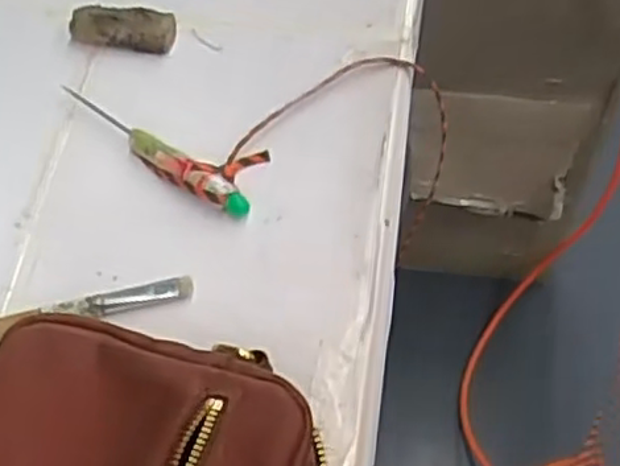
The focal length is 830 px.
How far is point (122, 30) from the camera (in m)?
0.411
